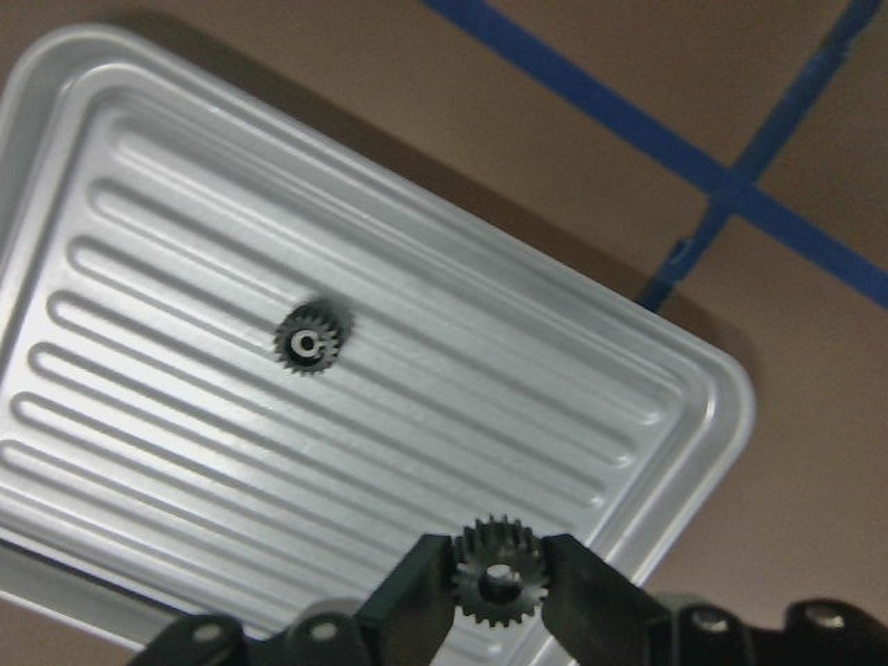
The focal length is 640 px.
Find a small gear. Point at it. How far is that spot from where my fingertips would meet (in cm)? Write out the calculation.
Where the fingertips would meet: at (494, 567), depth ≈ 16.0 cm
Small gear: at (310, 333), depth ≈ 21.1 cm
Ahead = object depth - fingertip depth = 21.1 - 16.0 = 5.1 cm
Right of the fingertips ≈ -5.7 cm
Down from the fingertips ≈ -5.8 cm
Distance = √(ahead² + right² + down²) = √(5.1² + (-5.7)² + (-5.8)²) = 9.6 cm
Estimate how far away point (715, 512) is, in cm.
24.5
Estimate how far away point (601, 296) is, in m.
0.214
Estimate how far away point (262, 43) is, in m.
0.196
